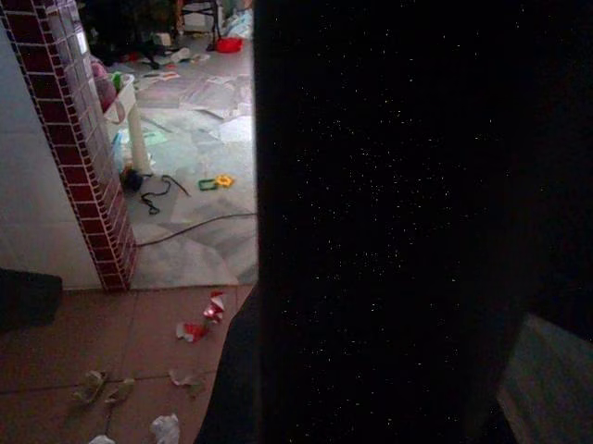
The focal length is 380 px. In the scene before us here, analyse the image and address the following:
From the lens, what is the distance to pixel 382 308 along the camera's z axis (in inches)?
2.41

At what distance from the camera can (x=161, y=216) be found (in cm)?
133.6

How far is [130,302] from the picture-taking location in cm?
104.3

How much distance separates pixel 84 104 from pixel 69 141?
8.9cm

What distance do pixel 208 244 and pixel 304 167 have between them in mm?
1227

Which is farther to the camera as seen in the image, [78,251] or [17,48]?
[78,251]

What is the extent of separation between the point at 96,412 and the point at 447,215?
0.975 meters

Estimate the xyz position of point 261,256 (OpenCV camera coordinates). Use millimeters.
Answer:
(-6, 7, 68)

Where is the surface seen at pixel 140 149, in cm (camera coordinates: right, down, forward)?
(-59.4, -26.1, 143.9)

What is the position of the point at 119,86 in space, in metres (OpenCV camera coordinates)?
(-0.572, -0.424, 1.217)

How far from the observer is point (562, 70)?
5.1cm

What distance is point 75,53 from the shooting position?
77.7 centimetres

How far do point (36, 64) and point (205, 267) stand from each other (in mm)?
673

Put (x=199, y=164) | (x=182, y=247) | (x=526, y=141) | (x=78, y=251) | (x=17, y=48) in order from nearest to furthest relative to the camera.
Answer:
(x=526, y=141) → (x=17, y=48) → (x=78, y=251) → (x=182, y=247) → (x=199, y=164)

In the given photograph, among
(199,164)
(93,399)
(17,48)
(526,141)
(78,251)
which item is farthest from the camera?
(199,164)

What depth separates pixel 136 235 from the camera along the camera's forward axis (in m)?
1.254

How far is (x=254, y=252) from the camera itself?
1.233m

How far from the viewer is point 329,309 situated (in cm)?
6.3

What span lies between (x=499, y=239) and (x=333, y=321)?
0.029m

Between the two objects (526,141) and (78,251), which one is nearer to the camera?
(526,141)

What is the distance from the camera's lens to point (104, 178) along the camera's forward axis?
3.004 ft

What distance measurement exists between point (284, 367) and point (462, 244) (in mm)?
37

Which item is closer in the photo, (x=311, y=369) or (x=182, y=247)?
(x=311, y=369)
